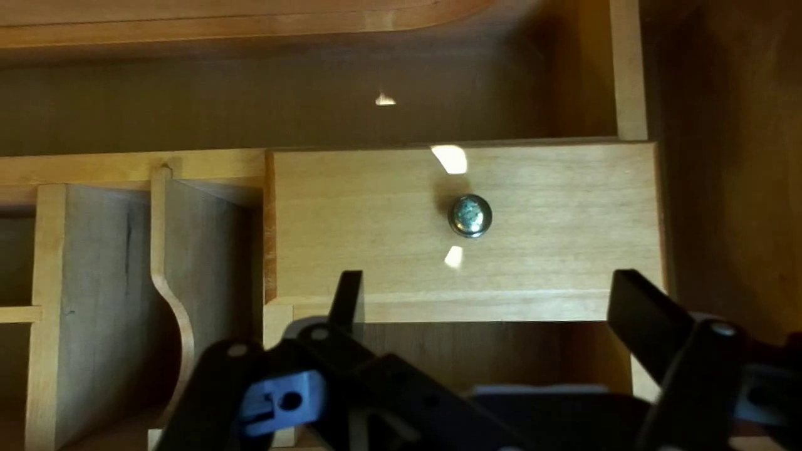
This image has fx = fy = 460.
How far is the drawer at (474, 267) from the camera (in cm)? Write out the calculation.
Real size ≈ 22.0 cm
Endpoints: (264, 265), (663, 269)
Size in the image = sqrt((663 - 264)^2 + (269 - 265)^2) = 399 px
Depth = focal length * real size / size in the image = 460 * 22.0 / 399 = 25.4 cm
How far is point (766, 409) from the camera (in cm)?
11.4
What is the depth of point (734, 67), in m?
0.318
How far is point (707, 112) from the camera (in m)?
0.352
